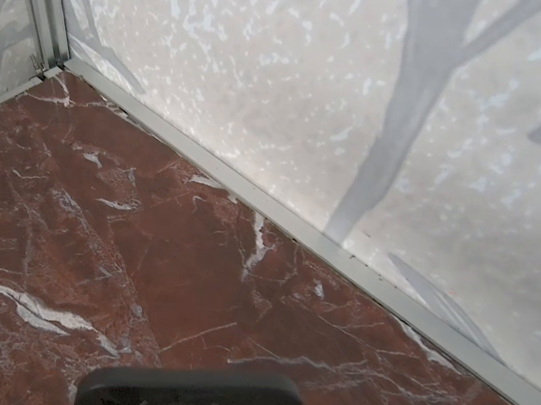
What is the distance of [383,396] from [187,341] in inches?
5.15

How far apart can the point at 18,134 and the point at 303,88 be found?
0.871 feet

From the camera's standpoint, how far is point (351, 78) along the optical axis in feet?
1.02

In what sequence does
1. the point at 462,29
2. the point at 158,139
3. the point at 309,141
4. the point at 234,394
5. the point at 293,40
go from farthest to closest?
the point at 158,139
the point at 309,141
the point at 293,40
the point at 462,29
the point at 234,394

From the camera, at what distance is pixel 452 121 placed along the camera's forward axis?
0.29 m

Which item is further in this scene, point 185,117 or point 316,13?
point 185,117

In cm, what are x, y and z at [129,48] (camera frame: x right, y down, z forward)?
(-15.1, -15.5, 42.0)

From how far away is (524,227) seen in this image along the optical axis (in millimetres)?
300

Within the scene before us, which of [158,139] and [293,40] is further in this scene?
[158,139]

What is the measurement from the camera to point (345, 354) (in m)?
0.30

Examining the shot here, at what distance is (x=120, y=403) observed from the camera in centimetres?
10.6

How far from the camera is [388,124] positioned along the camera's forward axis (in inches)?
12.35

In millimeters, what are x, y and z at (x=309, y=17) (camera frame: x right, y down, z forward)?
(21, -115, 306)

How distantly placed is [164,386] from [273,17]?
0.901 ft

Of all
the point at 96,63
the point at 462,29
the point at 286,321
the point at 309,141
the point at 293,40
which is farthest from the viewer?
the point at 96,63

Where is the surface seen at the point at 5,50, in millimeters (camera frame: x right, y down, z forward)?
(-312, -175, 428)

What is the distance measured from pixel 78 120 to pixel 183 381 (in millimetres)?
343

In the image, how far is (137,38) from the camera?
40.5 cm

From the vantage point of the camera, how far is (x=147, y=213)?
0.33 meters

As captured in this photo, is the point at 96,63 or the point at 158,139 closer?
the point at 158,139

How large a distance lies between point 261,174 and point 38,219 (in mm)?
208

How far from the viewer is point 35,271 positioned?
267 millimetres

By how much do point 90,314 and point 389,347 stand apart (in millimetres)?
212
